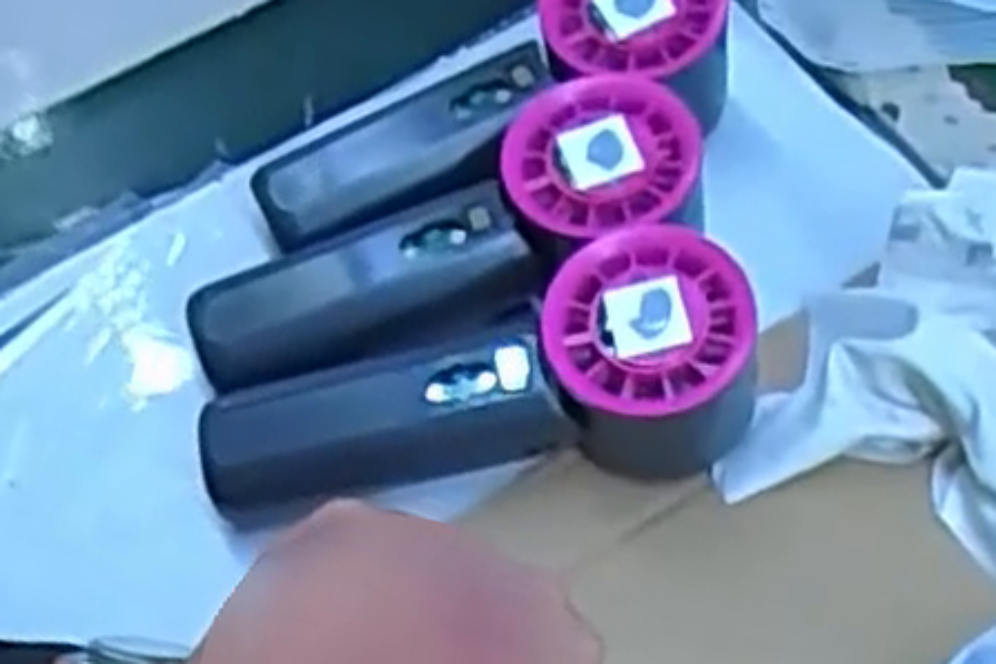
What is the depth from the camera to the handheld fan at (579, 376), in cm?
44.1
